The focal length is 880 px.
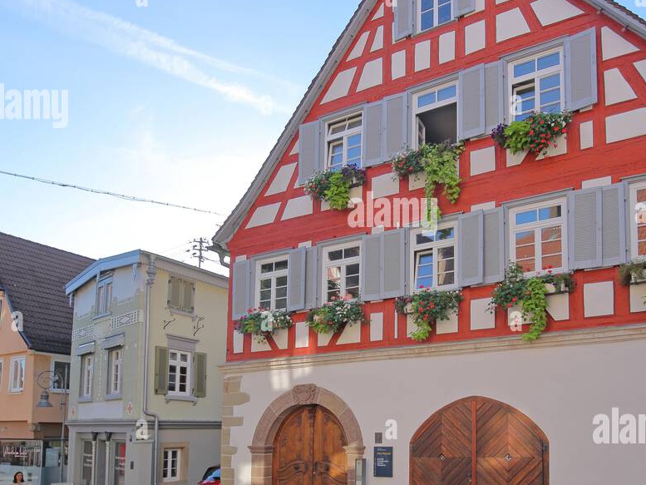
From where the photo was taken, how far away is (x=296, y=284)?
18122 mm

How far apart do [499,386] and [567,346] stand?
146 centimetres

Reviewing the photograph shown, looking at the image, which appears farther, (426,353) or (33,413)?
(33,413)

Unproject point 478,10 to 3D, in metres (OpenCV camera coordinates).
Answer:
(2.95, -4.40, 16.51)

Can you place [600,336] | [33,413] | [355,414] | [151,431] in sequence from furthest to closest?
[33,413], [151,431], [355,414], [600,336]

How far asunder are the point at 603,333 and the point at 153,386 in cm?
1447

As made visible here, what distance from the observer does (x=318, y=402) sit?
56.6 feet

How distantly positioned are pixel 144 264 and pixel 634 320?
1525cm

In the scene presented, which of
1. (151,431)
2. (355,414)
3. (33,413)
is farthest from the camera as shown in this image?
(33,413)

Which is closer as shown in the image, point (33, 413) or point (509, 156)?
point (509, 156)

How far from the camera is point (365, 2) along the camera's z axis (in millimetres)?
18501

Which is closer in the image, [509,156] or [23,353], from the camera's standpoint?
[509,156]

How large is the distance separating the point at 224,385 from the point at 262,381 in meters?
1.22

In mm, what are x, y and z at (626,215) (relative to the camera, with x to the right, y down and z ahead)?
(4761, -420, 13468)

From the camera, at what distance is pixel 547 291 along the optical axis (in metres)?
14.1

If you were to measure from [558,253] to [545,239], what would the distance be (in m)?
0.36

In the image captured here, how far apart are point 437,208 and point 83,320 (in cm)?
1573

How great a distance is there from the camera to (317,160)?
61.0 feet

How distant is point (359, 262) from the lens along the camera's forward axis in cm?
1731

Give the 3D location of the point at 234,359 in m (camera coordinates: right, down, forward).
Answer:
(-1.91, 2.53, 19.15)

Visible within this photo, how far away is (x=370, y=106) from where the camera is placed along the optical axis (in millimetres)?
17732

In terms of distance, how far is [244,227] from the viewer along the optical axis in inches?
778

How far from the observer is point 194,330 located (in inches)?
1036
